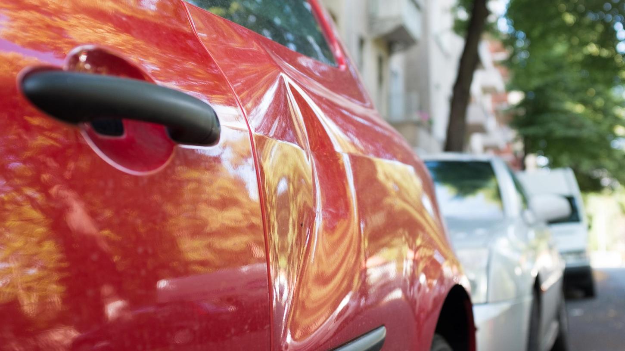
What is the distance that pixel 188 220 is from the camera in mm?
1303

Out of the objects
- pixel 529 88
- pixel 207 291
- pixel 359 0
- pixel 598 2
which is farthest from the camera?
pixel 529 88

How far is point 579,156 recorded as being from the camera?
3294 centimetres

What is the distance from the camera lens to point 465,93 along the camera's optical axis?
16.3 meters

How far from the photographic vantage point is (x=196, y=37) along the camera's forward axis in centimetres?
156

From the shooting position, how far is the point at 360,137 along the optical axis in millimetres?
2164

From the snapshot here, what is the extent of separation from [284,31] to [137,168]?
39.0 inches

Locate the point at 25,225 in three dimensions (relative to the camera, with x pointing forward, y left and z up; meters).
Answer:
(1.07, 0.36, -0.06)

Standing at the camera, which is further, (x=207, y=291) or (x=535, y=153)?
(x=535, y=153)

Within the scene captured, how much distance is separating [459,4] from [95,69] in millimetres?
18550

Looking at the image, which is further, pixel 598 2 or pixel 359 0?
pixel 359 0

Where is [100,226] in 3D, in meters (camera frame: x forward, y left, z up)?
(1.16, 0.29, -0.07)

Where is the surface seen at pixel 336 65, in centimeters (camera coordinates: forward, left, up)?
(246, -7, 31)

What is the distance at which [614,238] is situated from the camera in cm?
5409

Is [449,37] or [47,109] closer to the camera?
[47,109]

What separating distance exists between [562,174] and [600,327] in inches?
194

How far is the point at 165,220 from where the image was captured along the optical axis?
127 cm

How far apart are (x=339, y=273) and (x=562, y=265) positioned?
582cm

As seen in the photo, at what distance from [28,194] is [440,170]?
525 cm

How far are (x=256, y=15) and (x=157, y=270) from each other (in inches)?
35.4

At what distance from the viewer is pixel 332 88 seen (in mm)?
2230

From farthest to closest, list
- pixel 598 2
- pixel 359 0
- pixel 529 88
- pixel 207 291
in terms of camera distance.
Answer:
pixel 529 88 → pixel 359 0 → pixel 598 2 → pixel 207 291

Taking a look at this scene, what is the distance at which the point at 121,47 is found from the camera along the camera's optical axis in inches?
51.6
